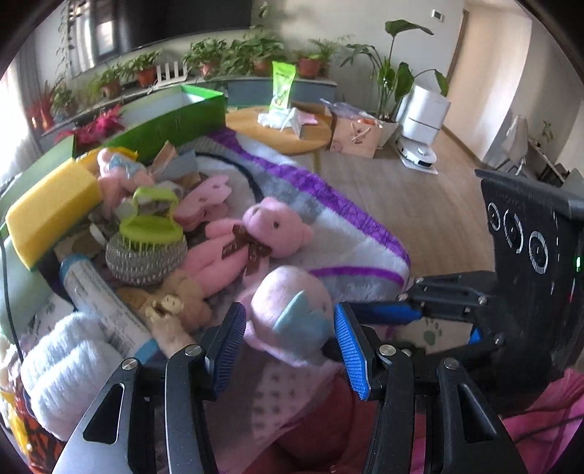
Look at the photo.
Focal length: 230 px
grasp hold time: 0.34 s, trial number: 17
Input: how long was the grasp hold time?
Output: the grasp hold time was 0.34 s.
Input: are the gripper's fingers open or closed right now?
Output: closed around something
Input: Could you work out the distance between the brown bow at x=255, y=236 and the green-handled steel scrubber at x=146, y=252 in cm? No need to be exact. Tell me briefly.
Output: About 9 centimetres apart.
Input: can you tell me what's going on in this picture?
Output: a black robotic gripper with spiky fingers is holding a pinkish, rounded object beside a pile of toys and household items, with potted plants in the room behind.
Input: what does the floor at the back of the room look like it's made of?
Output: wood or wood-look boards
